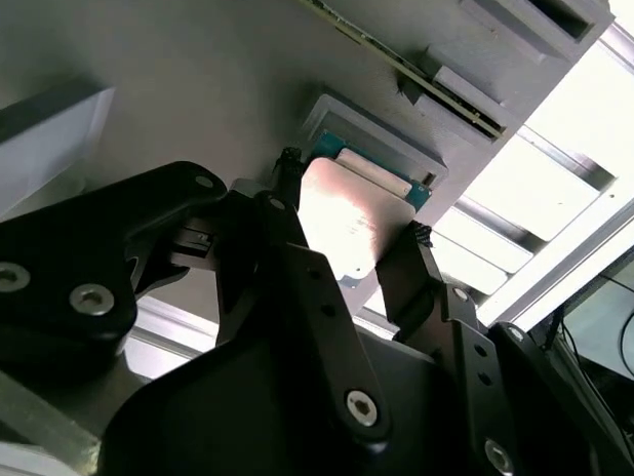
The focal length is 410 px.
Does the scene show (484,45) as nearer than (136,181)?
No

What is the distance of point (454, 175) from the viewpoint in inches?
6.64

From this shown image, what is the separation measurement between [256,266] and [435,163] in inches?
3.61

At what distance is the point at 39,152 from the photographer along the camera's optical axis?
125mm

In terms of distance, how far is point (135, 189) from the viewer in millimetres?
93

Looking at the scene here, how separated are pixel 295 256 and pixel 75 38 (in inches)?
4.85

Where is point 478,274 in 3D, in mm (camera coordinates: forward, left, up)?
(208, -83, -19)

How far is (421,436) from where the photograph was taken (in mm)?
69

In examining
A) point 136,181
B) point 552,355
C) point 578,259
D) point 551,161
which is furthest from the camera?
point 552,355

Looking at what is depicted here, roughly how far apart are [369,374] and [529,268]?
16.8 cm

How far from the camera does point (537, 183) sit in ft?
0.587

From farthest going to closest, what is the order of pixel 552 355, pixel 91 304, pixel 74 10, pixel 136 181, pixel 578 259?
pixel 552 355
pixel 578 259
pixel 74 10
pixel 136 181
pixel 91 304

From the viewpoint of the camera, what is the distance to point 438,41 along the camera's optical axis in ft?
0.464

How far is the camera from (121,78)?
150 mm

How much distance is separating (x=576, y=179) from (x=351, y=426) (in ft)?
0.558

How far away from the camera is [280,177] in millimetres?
128

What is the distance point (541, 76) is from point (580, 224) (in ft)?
0.263

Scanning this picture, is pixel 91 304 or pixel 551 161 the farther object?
pixel 551 161

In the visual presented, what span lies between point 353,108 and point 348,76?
13mm

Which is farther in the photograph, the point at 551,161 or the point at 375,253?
the point at 551,161

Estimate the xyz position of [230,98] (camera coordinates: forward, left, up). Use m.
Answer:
(0.154, 0.033, 0.053)

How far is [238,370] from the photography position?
0.068 meters

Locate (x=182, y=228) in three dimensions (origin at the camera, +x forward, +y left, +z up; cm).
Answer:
(10.1, 3.3, 0.2)
